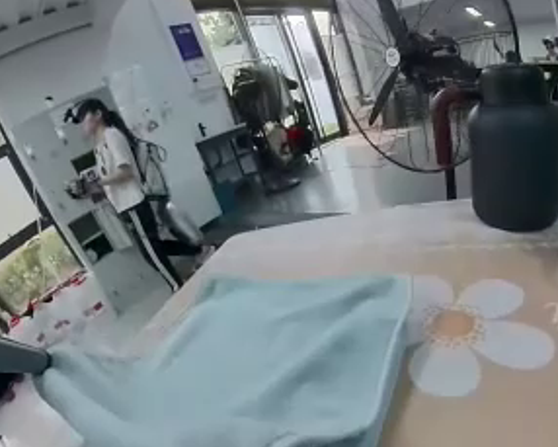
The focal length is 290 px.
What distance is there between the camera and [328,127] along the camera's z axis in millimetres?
5544

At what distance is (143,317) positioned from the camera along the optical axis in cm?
217.7

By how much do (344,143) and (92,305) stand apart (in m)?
4.29

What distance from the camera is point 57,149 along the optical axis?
2204mm

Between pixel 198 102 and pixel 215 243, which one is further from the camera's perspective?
pixel 198 102

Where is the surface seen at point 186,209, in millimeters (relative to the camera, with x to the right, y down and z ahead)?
(-913, -161, 2930)

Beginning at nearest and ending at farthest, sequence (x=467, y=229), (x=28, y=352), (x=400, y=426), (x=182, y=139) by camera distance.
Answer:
(x=400, y=426) < (x=28, y=352) < (x=467, y=229) < (x=182, y=139)

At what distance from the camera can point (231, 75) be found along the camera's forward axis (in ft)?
13.27

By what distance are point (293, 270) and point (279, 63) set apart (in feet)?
16.25

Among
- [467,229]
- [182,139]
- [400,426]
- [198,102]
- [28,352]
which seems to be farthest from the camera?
[198,102]

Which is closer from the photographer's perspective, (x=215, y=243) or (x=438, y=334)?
(x=438, y=334)

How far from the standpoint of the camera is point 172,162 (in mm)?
2876

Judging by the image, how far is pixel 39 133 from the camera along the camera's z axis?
211.2cm

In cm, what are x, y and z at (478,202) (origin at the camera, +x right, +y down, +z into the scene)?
(30.4, -4.9, 42.3)

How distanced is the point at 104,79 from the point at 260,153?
1986mm

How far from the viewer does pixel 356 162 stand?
335.1 centimetres

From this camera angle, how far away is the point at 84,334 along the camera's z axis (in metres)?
2.23

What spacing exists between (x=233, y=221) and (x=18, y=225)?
7.208ft

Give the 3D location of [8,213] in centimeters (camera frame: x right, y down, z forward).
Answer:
(-265.3, -29.7, 238.6)

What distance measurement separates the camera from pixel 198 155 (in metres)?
3.06

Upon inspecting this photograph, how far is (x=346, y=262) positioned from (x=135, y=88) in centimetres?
301.4

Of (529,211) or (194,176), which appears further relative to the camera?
(194,176)

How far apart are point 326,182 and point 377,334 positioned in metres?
2.77
